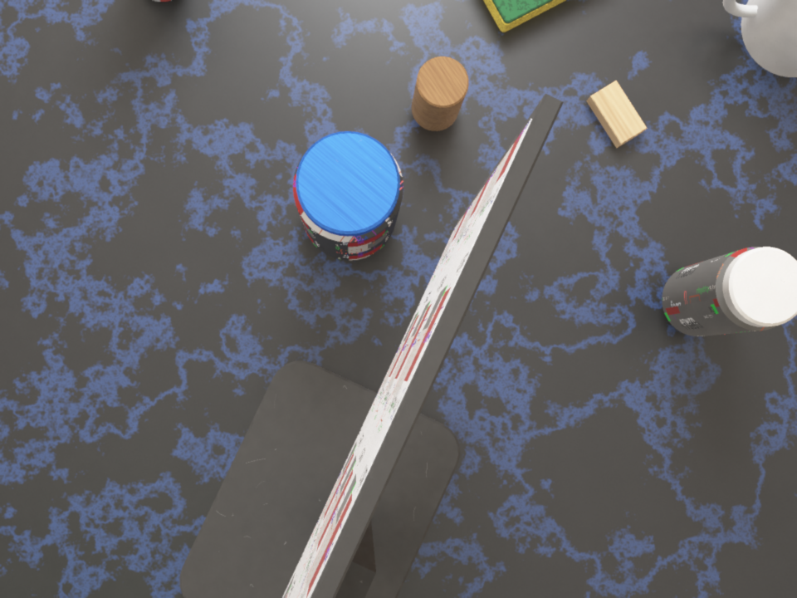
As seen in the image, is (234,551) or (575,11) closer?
(234,551)

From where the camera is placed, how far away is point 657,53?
0.810m

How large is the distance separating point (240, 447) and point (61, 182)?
10.63 inches

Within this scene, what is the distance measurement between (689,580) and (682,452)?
0.107 metres

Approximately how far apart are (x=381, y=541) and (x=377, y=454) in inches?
16.86

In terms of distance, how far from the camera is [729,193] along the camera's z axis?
2.636ft

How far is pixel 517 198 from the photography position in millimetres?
359

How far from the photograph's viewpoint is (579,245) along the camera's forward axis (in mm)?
794

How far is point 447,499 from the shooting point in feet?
2.534

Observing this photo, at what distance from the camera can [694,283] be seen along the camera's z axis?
0.714m

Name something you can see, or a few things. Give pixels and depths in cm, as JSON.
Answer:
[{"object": "block", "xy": [616, 114], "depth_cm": 78.8}]

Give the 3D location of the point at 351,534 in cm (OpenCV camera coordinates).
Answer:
(-1.8, 8.8, 34.6)

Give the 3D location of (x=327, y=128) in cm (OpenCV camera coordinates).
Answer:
(-6.1, -14.7, 79.2)

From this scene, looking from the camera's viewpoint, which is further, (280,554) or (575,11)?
(575,11)

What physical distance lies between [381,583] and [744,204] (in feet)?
1.471

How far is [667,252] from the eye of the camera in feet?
2.615

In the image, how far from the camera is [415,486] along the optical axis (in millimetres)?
762

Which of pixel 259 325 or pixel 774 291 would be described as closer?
pixel 774 291
